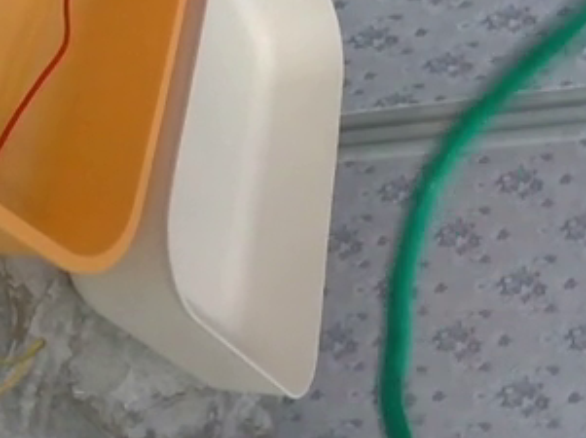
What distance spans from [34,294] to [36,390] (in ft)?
0.17

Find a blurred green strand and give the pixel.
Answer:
(400,333)

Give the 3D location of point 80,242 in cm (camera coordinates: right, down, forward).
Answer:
(-9.9, 1.1, 35.5)

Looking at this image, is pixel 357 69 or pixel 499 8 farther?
pixel 357 69

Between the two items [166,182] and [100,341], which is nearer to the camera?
[166,182]

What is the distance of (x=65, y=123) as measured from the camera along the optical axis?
404 mm

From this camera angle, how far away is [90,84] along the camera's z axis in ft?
1.36

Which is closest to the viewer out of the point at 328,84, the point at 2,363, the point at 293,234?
the point at 2,363

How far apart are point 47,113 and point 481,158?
0.56 metres

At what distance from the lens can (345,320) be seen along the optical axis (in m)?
0.83

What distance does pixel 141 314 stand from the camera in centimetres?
42.5

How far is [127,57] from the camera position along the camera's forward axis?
0.42m

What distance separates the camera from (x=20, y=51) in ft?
1.31

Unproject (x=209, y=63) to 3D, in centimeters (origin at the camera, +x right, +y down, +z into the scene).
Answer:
(-6.7, -12.3, 62.3)

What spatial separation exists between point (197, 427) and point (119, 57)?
286mm

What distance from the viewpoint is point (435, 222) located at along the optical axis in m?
0.84

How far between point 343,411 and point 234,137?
12.37 inches

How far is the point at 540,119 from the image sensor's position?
32.67 inches
